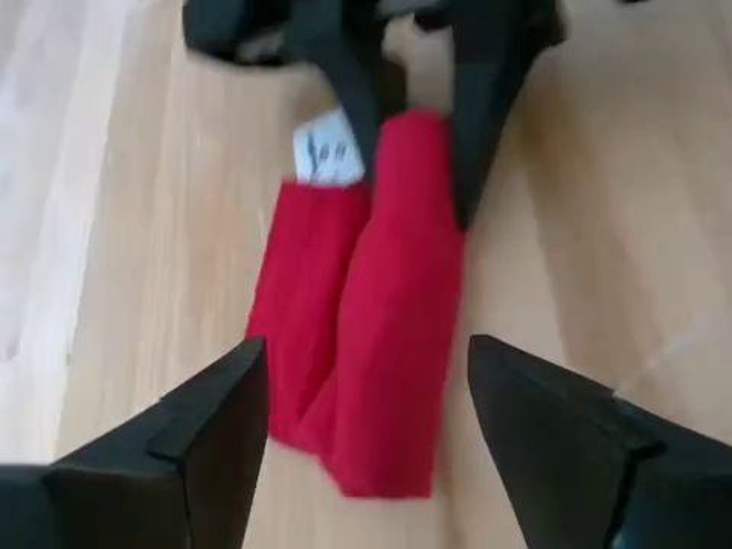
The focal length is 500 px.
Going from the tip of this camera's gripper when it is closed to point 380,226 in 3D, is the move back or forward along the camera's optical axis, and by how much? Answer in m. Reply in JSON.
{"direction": "forward", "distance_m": 0.062}

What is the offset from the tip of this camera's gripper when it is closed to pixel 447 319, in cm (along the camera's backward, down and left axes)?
(-6.7, -0.5, -2.8)

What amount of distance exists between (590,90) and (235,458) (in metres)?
0.194

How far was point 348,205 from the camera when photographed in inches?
8.23

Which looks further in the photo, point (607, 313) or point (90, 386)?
point (90, 386)

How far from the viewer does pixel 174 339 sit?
0.744 feet

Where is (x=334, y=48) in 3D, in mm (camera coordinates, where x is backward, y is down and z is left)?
(-186, -85, 12)

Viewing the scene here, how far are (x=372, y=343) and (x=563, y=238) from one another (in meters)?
0.081

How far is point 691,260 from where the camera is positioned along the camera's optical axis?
17.1 centimetres

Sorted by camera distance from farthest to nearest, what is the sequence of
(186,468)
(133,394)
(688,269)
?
(133,394)
(688,269)
(186,468)

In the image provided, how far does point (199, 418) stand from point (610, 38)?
21.9 centimetres

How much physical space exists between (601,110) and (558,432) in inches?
6.42

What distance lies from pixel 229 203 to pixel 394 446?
0.472 feet

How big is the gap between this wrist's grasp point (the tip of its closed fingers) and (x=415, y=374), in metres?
0.064

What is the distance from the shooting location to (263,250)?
22.7 cm

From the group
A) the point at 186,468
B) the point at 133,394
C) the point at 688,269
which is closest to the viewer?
the point at 186,468

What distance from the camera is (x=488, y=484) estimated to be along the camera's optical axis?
16.8 cm

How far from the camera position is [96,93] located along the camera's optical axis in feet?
1.025

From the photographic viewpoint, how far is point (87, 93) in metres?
0.316

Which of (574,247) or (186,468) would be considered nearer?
(186,468)

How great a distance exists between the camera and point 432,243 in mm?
171

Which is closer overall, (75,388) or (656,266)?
(656,266)

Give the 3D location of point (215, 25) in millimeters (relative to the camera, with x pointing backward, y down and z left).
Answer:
(-190, -98, 59)

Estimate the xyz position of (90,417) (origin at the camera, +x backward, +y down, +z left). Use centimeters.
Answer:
(-22.7, 6.9, 13.4)

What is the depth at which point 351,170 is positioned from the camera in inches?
8.93

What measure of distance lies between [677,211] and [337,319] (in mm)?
125

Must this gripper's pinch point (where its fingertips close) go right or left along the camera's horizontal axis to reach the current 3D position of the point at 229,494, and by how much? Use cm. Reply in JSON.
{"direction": "left", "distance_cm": 2.2}
